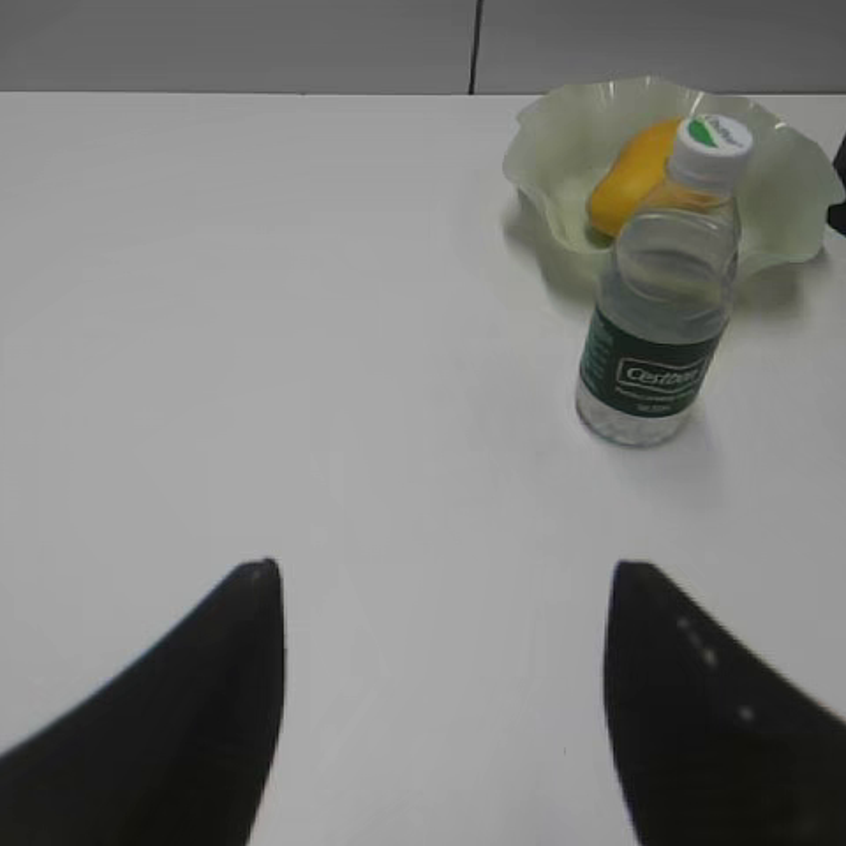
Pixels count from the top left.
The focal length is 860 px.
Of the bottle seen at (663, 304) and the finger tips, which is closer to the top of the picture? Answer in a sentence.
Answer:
The bottle seen at (663, 304) is nearer the top of the picture than the finger tips.
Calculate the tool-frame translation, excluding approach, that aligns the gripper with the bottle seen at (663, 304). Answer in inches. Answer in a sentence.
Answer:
The in-plane displacement from the gripper axis to the bottle seen at (663, 304) amounts to 4.0 inches to the right and 1.0 inches down.
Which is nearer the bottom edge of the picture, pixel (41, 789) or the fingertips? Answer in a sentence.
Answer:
Pixel (41, 789) is closer to the bottom edge than the fingertips.
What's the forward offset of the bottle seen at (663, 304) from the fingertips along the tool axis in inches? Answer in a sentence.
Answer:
The approach depth from the fingertips to the bottle seen at (663, 304) is about 10.9 inches.
